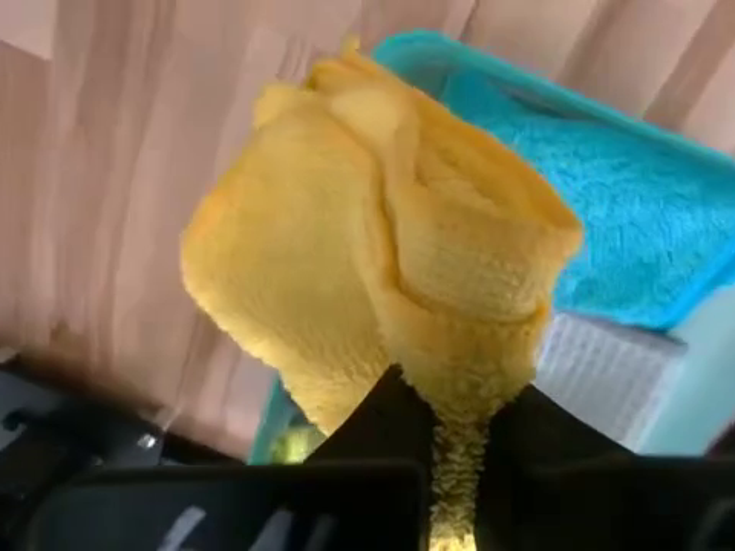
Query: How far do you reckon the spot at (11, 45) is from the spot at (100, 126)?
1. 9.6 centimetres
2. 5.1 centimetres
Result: 2
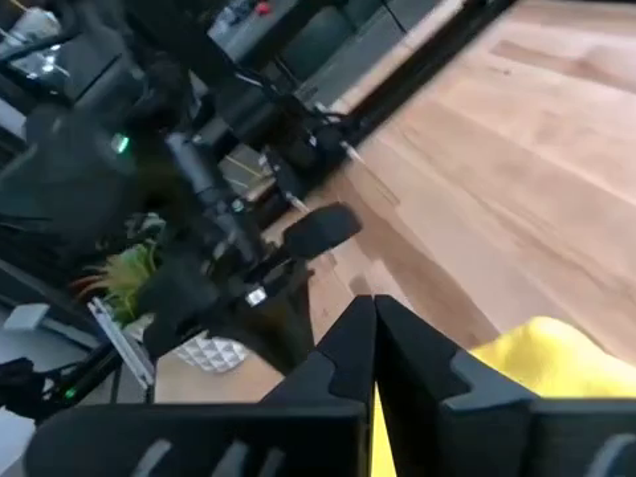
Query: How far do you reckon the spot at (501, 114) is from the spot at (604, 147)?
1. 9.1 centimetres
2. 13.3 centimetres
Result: 2
